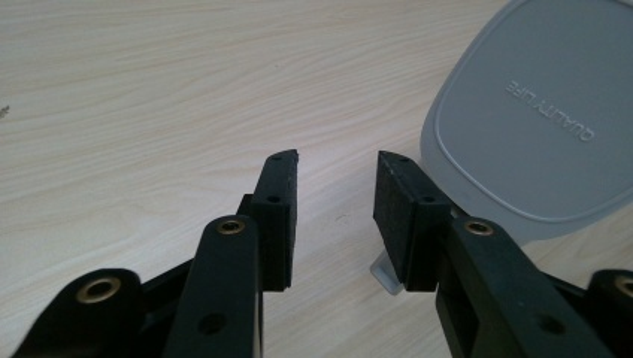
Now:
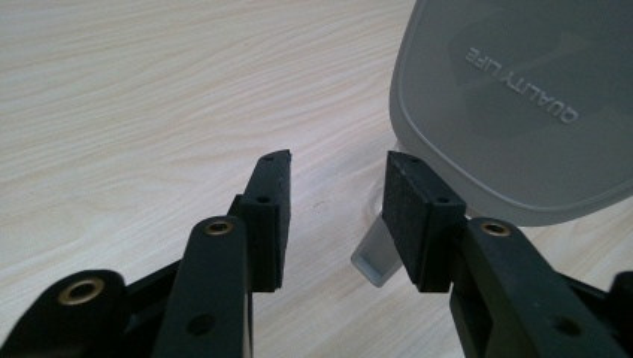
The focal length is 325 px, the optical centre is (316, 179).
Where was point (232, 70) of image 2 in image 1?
[263, 90]
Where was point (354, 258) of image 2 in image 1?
[373, 268]
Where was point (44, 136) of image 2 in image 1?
[99, 144]
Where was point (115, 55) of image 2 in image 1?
[160, 73]
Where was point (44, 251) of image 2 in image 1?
[100, 246]
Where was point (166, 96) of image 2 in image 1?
[205, 112]
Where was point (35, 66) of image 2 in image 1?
[91, 80]
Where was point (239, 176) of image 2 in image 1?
hidden
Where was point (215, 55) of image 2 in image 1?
[249, 76]
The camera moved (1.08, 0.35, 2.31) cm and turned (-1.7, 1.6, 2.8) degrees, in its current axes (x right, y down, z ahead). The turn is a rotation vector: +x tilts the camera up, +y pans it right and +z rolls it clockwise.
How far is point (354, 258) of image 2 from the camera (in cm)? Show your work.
In image 1: (373, 268)
Lens distortion: small
With the camera's turn undone = (373, 268) rotated by (1.7, -1.6, -2.8) degrees = (367, 255)
Shift in x = 367 − 354 = 13 px
Pixels from centre = 367 − 316 = 51 px
Depth = (focal length × move right − pixels from centre × move ahead) / shift = (325 × 1.08 − 51 × 2.31) / 13 = (351 − 117.81) / 13 = 233.19 / 13 = 17.9 cm
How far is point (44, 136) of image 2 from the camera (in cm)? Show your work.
In image 1: (99, 144)
Lens distortion: small
With the camera's turn undone = (99, 144) rotated by (1.7, -1.6, -2.8) degrees = (83, 145)
Shift in x = 83 − 44 = 39 px
Pixels from centre = 83 − 316 = -233 px
Depth = (focal length × move right − pixels from centre × move ahead) / shift = (325 × 1.08 − (-233) × 2.31) / 39 = (351 − (-538.23)) / 39 = 889.23 / 39 = 22.8 cm
